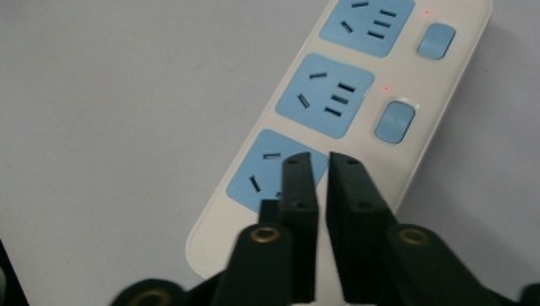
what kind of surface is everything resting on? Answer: it's a plain, smooth-looking grey surface.
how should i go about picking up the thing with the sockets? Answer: grip it by the sides of its casing and keep the metal well away from the socket slots, since it may be live.
As seen in the photo, which lies farther from the camera: the power strip at x=360, y=84 or pixel x=226, y=134? Answer in a sentence. Answer: The farther one is pixel x=226, y=134.
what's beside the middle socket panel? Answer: a blue switch sits to the right of it, with a small red light close by.
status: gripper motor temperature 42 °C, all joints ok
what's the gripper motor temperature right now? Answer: 42 °C
depth of pixel x=491, y=120
Report lengths in inches. Tell me briefly. Answer: 6.1 in from the camera.
Tell me the distance from the camera to pixel x=405, y=0. Report lengths in inches. Tell me briefly. Answer: Close to 6.0 in.
